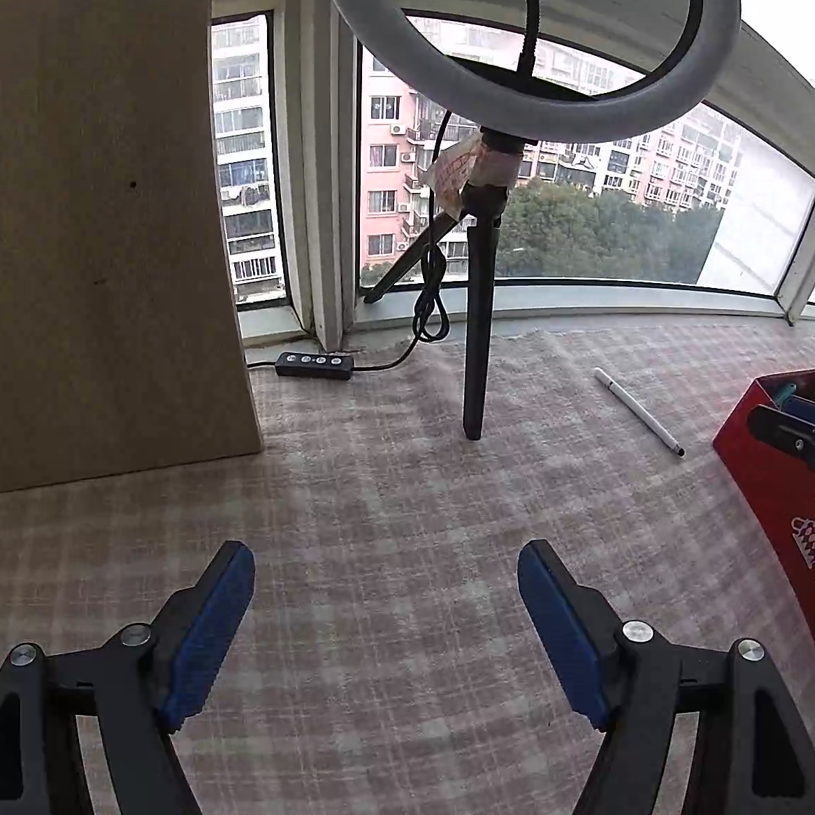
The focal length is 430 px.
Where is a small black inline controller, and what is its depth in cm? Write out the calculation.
Pixel: (315, 363)
Edges: (275, 362), (354, 368)
Size in the image = sqrt((354 - 275)^2 + (368 - 362)^2) = 79 px
True size ≈ 7.1 cm
Distance from the camera = focal length * true size / size in the image = 430 * 7.1 / 79 = 38.6 cm
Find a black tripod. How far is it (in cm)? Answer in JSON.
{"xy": [478, 348], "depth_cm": 30.4}
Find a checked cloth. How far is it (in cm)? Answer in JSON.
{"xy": [394, 551], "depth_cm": 26.8}
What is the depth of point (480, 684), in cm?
21.1
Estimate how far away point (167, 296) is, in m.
0.230
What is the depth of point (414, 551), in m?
0.269
